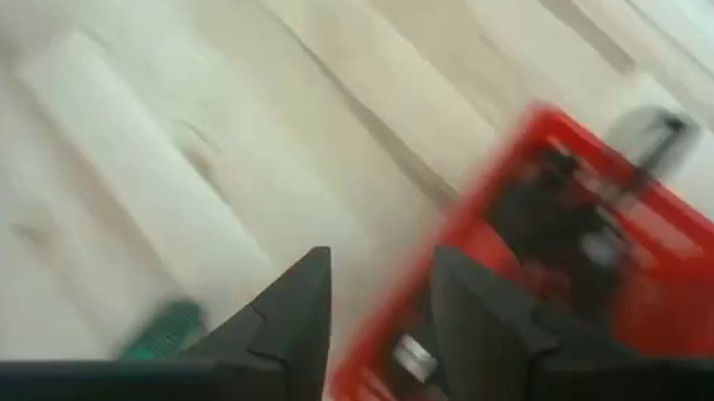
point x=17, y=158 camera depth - 9.6 in
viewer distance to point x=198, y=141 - 9.9 in
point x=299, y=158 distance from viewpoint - 9.9 in
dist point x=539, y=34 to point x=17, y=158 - 12.0 in
